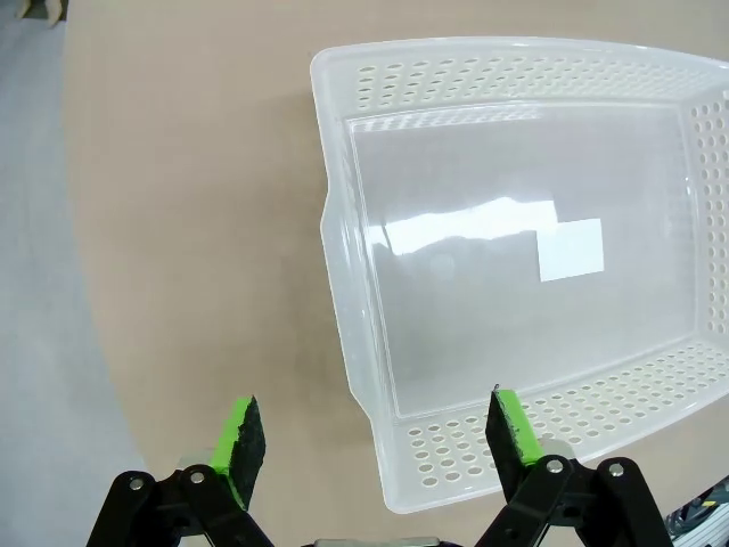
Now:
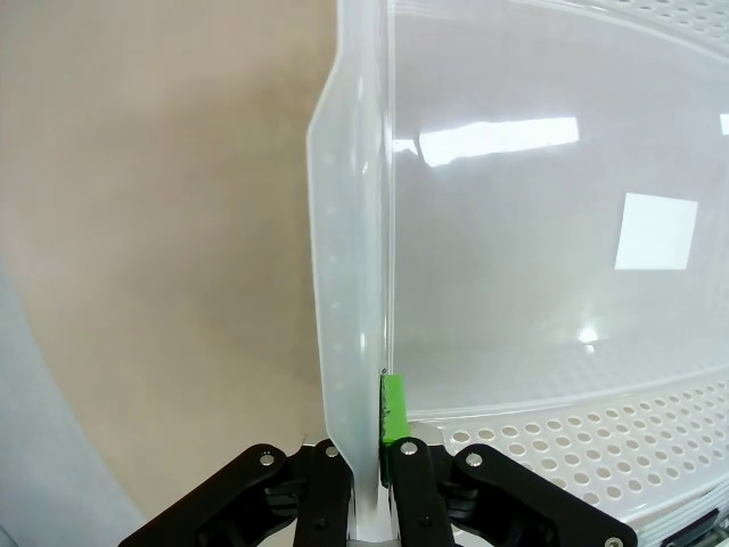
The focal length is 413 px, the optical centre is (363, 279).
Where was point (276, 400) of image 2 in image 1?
[312, 413]
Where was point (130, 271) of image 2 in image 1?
[208, 312]
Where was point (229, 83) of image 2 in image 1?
[294, 184]
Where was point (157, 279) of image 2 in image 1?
[230, 318]
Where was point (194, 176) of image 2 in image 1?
[266, 245]
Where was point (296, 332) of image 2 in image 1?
[332, 358]
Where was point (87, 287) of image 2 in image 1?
[168, 323]
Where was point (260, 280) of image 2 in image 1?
[308, 320]
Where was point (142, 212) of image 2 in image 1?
[224, 268]
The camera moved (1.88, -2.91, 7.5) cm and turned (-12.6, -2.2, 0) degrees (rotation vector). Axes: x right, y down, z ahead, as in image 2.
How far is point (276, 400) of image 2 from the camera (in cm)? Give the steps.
In image 1: (312, 413)
Lens distortion: small
Corrected for the turn = (312, 413) rotated by (12.6, 2.2, 0) degrees = (330, 318)
Disparity in y = 318 − 400 = -82 px
Pixels from centre = 318 − 279 = 39 px
Depth = (focal length × move down − pixels from centre × move ahead) ÷ disparity = (413 × (-2.91) − 39 × 7.5) ÷ (-82) = (-1201.83 − 292.5) ÷ (-82) = -1494.33 ÷ (-82) = 18.2 cm
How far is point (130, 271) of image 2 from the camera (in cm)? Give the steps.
In image 1: (208, 312)
Lens distortion: too large to triangulate
Estimated depth ≈ 16.2 cm
